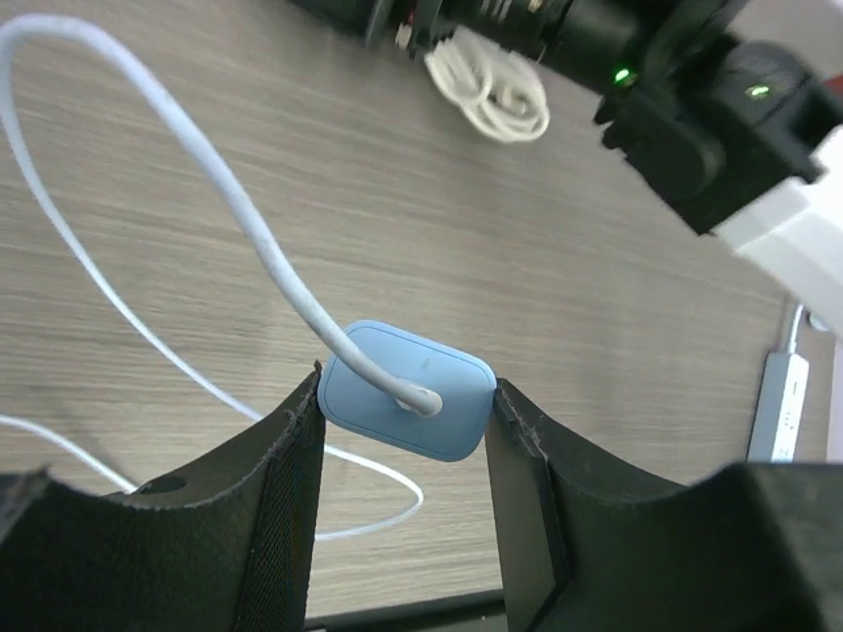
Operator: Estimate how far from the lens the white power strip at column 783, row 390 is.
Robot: 22.4 inches
